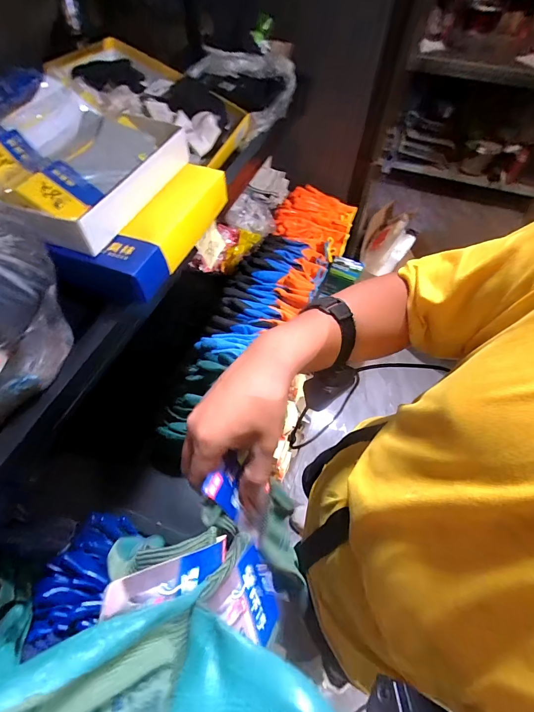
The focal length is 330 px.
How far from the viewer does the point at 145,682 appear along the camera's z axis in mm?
168

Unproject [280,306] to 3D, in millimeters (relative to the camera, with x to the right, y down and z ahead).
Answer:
(38, -139, 929)

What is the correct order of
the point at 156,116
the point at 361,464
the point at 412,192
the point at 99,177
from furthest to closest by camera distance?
the point at 412,192 > the point at 156,116 > the point at 99,177 > the point at 361,464

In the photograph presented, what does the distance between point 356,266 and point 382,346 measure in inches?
39.90

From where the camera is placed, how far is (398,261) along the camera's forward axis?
1.73 meters

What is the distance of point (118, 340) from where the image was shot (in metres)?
0.52

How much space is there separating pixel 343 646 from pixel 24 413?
499 mm

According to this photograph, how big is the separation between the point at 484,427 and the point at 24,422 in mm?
456

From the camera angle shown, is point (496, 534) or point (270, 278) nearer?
point (496, 534)

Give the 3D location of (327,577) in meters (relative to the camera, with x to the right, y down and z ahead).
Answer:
(0.077, 0.284, 0.427)

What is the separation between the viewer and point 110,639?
157 millimetres

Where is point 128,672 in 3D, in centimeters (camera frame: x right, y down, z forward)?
(-6.8, 15.5, 16.3)

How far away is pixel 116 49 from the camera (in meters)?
0.72

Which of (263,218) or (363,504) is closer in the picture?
(363,504)

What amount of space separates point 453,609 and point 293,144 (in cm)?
132.6

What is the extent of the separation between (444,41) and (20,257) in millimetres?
2789

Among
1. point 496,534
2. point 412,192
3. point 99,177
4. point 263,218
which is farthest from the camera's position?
point 412,192

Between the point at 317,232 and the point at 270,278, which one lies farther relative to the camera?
the point at 317,232

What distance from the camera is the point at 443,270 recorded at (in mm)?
346

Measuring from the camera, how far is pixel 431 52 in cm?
202.2

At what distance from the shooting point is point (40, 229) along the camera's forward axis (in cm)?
42.1

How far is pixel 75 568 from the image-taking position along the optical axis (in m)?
0.55

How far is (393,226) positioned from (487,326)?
1596 millimetres
